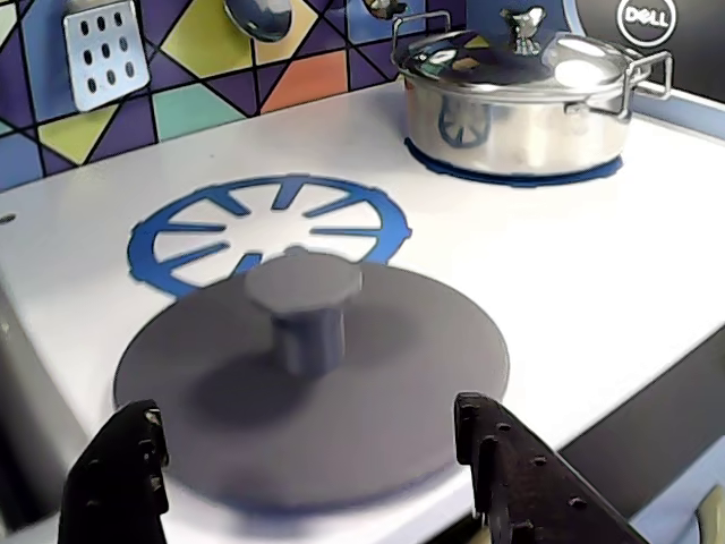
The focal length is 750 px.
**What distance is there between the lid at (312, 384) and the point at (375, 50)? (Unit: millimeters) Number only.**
284

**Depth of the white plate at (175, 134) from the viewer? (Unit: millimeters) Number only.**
White plate not visible

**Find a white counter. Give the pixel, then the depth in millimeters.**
(634, 260), 230 mm

